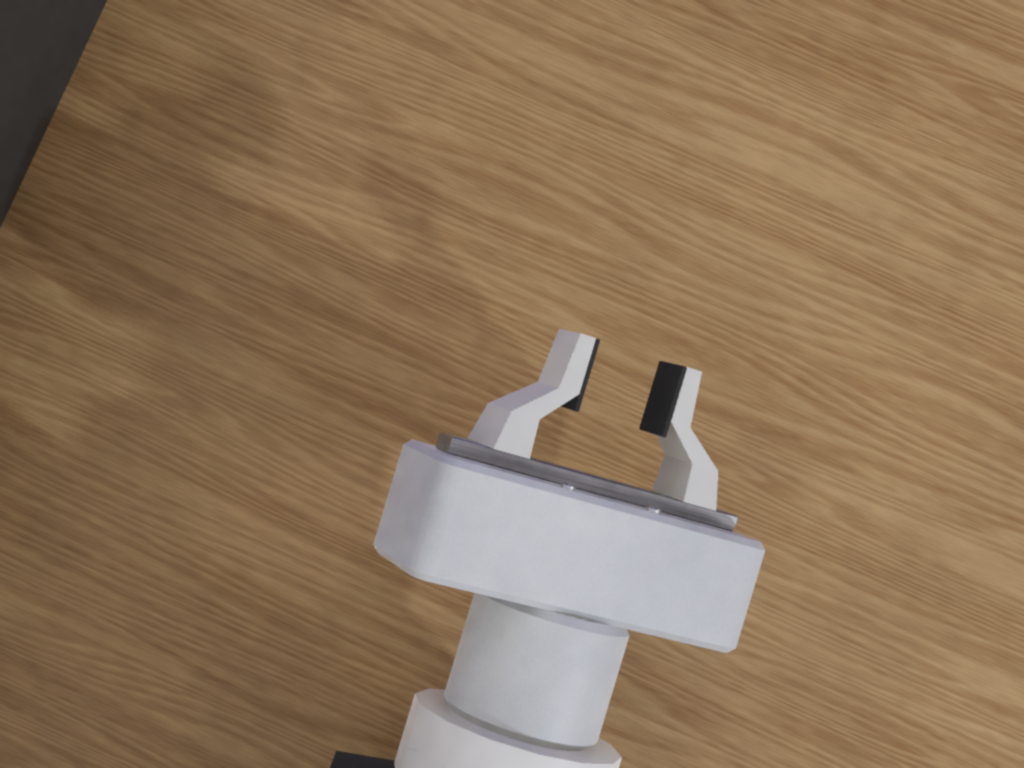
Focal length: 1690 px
<question>camera to the surface at (590, 146) distance pls</question>
<answer>The depth is 27.3 inches.</answer>
<question>Quick one: how much further out is the surface at (981, 700) than the surface at (560, 734)?</question>
<answer>4.3 inches more distance.</answer>
<question>Estimate how far the surface at (560, 734) lies from the surface at (981, 700) in the physical scene.</question>
<answer>About 8.0 inches apart.</answer>
<question>Quick one: depth of the surface at (486, 410)?</question>
<answer>Roughly 23.0 inches.</answer>
<question>Do you think the surface at (488, 763) or the surface at (672, 686) is closer to the camera?</question>
<answer>The surface at (488, 763) is the nearer one.</answer>
<question>Guess how far the surface at (437, 665) is from the lens.</question>
<answer>Somewhere near 26.7 inches.</answer>
